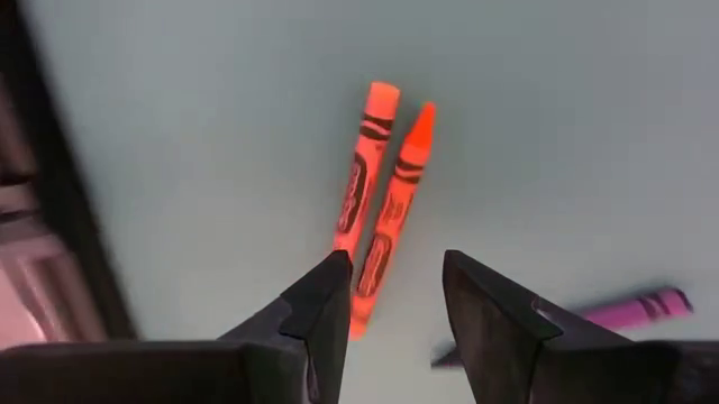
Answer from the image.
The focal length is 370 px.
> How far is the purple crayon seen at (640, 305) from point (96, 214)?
They're about 211 millimeters apart.
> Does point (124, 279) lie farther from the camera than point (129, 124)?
Yes.
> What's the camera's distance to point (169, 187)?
Around 138 millimeters.
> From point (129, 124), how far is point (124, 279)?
76 millimeters
